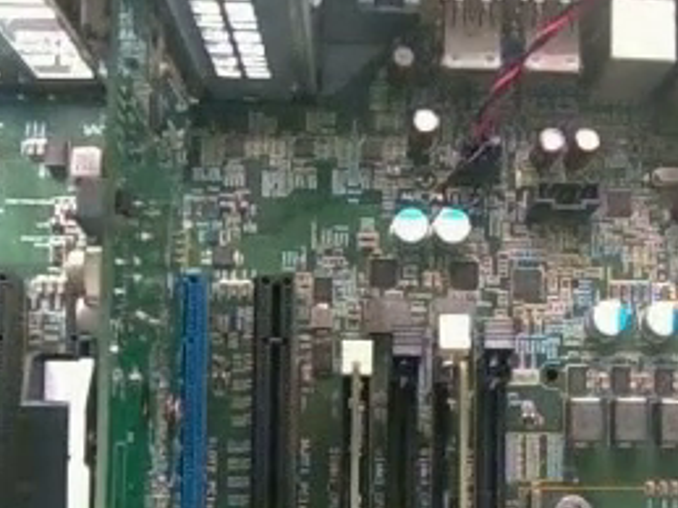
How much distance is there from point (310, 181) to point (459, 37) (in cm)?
4.7

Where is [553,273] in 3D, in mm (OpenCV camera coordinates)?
(50, 5, 240)

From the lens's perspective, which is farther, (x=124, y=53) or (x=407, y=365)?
(x=407, y=365)

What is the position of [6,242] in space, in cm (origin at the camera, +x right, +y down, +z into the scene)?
(-7.5, -0.2, 24.5)

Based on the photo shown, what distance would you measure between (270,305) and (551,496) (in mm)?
77

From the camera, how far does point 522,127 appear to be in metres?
0.247

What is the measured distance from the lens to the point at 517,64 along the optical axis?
0.238m

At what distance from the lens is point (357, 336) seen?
0.238 m

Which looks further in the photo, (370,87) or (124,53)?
(370,87)

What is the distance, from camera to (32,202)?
9.73 inches

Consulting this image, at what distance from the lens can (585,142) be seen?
0.234 m

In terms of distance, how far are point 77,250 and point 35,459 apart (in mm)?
86

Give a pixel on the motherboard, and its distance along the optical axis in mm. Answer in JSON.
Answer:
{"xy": [268, 216], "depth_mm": 245}

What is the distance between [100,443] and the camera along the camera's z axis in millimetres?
164

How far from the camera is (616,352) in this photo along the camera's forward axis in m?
0.235

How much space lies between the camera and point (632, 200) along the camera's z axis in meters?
0.243

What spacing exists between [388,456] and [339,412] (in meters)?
0.015
